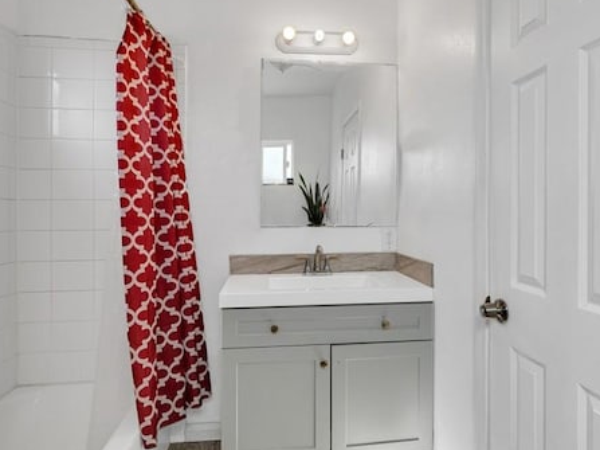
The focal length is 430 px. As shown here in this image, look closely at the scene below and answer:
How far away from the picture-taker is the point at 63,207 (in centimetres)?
178

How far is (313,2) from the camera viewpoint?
2.36 meters

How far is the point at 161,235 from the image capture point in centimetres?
196

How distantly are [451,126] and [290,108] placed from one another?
98cm

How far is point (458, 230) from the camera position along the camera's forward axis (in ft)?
5.17

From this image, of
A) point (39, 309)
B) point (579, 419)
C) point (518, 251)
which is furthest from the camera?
point (39, 309)

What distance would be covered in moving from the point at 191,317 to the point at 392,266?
1116mm

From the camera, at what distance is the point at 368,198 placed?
2.35 meters

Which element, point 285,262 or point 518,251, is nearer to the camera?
point 518,251

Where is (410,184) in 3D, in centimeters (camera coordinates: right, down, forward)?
(57, -21, 216)

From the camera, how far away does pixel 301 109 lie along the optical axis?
2343 mm

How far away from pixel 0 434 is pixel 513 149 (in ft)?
6.32

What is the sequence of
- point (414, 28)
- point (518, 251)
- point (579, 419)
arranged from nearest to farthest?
point (579, 419)
point (518, 251)
point (414, 28)

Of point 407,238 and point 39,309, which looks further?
point 407,238

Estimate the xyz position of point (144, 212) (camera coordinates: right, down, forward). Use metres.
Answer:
(-0.61, -0.05, 1.71)

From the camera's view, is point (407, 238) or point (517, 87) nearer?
point (517, 87)

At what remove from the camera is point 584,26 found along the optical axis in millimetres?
965

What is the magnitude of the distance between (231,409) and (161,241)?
0.79m

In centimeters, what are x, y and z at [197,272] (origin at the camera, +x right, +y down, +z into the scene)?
(-54, 25, 229)

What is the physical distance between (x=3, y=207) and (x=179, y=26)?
1369mm

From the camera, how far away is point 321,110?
2.34m

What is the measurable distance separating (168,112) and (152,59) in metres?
0.24

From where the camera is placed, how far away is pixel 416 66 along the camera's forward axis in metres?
2.07
